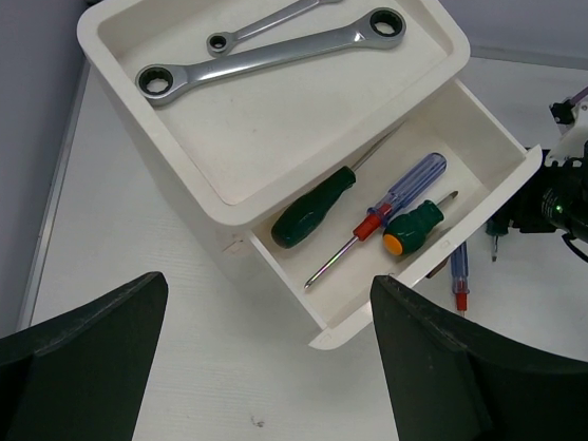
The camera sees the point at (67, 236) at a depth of 21 inches.
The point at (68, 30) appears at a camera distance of 24 inches.
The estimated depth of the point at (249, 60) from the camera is 13 inches.
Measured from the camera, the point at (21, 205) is 20 inches away.
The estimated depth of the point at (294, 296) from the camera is 12 inches.
